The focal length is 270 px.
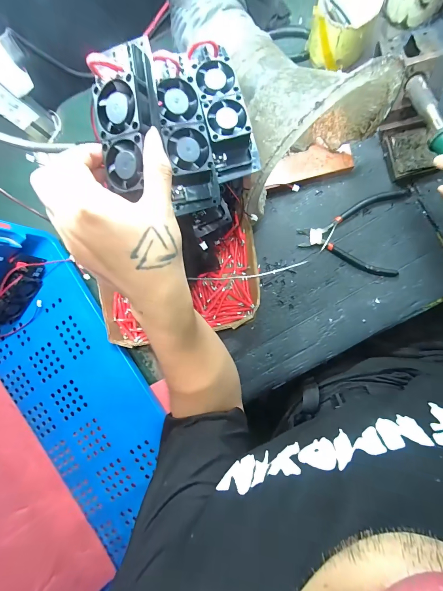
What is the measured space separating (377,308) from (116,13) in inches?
24.11

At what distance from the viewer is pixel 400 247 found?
0.405m

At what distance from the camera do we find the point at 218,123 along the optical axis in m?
0.259

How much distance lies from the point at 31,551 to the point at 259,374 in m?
0.437

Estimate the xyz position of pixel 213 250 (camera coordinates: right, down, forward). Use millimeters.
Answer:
(-12, -68, 416)

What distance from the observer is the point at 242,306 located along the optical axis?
41.4cm

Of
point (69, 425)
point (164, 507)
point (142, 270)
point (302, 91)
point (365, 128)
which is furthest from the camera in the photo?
point (69, 425)

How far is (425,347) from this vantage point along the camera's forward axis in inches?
17.31

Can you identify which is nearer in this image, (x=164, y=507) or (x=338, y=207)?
(x=164, y=507)

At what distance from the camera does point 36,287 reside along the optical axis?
1.475ft

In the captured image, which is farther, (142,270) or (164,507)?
(164,507)

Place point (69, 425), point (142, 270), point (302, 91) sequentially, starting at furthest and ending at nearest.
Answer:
point (69, 425)
point (302, 91)
point (142, 270)

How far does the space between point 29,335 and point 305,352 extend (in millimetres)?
465

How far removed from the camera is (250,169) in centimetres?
27.6

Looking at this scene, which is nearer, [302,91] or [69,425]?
[302,91]

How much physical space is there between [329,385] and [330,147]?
0.363 m

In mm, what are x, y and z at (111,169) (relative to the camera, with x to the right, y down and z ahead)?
(-91, -105, 227)

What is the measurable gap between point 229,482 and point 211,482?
0.017m

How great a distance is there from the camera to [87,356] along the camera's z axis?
45.4 cm

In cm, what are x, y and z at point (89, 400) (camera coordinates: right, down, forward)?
(-21.9, 17.4, 45.4)

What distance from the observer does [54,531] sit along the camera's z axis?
44.3 centimetres

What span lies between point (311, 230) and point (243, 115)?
0.205 meters

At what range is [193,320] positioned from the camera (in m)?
0.246
